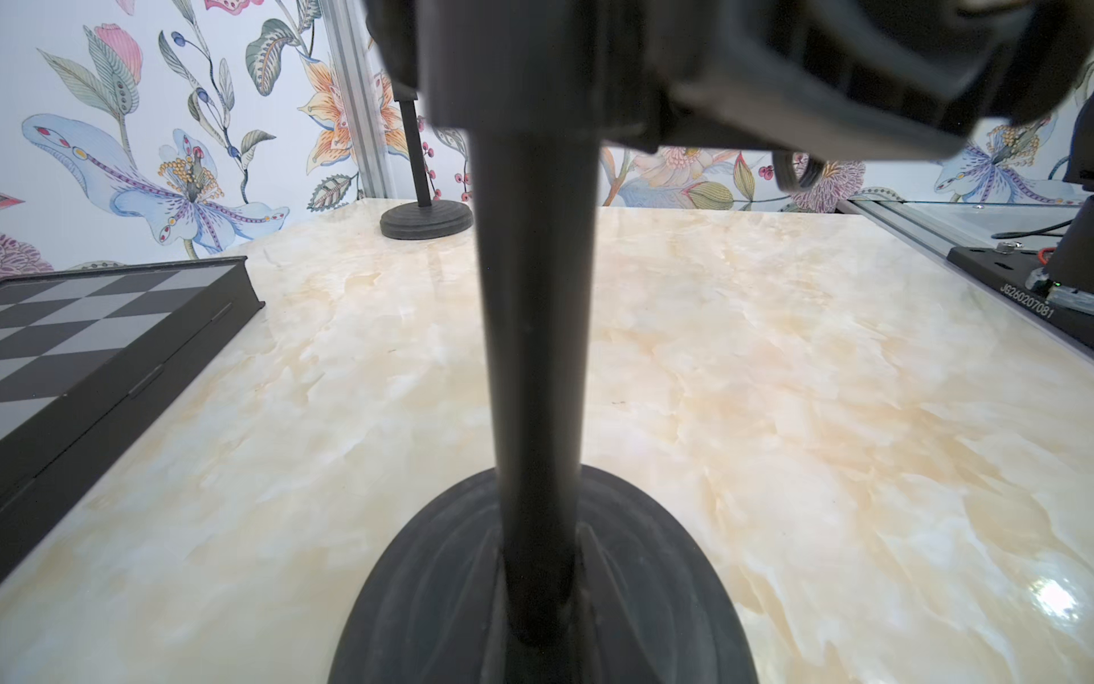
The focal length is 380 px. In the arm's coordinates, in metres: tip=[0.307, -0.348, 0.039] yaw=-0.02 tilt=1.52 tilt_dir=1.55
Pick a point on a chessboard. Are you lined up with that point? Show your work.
Chessboard: pixel (108, 336)
Spot straight below the gripper: (547, 641)
Offset right in the picture ~ -0.225 m
Offset up in the picture ~ 0.115 m
Picture right, in the arm's axes = (cos(yaw), sin(yaw)) = (cos(-0.02), sin(-0.02)) = (1.000, -0.020)
Picture up, in the arm's axes = (-sin(yaw), cos(yaw)) = (0.020, 1.000)
Move = offset right * picture right + offset up * picture up = -0.225 * (1.000, -0.020) + 0.115 * (0.020, 1.000) = (-0.223, 0.120) m
New position = tip + move = (0.307, -0.348) + (-0.223, 0.120) = (0.084, -0.228) m
Distance to move = sqrt((-0.223)**2 + 0.120**2) = 0.253 m
Lined up (within 0.02 m)? 0.253 >= 0.02, so no
